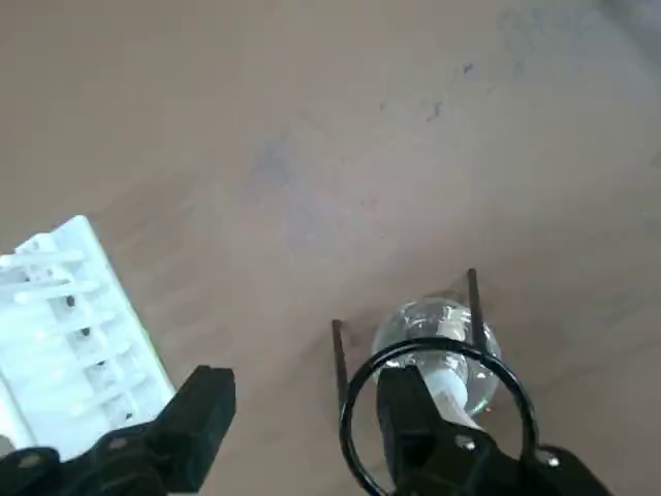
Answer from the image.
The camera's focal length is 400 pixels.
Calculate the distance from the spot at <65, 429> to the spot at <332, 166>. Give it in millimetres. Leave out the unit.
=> 265
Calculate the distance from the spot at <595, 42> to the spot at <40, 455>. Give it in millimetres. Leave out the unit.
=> 344
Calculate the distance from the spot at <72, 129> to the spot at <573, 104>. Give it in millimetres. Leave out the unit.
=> 384
